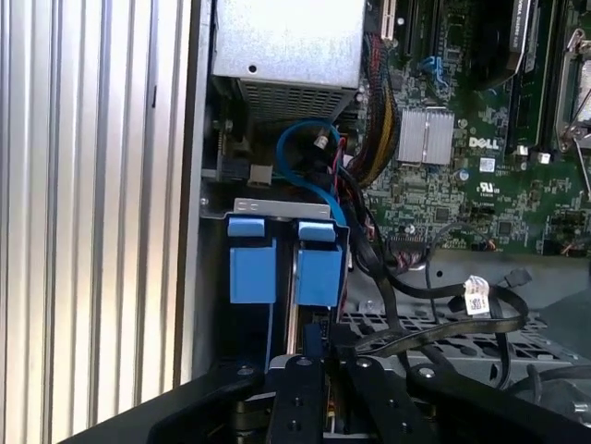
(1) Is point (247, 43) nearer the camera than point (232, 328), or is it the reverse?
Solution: Point (247, 43)
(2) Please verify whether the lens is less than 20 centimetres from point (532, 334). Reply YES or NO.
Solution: NO
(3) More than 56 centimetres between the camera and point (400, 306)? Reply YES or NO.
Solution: NO
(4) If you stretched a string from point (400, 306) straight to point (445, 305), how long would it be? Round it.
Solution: 4 centimetres
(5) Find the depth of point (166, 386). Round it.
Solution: 33 centimetres
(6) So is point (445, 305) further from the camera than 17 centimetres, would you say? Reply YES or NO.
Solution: YES
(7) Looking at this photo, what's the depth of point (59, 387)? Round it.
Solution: 33 centimetres
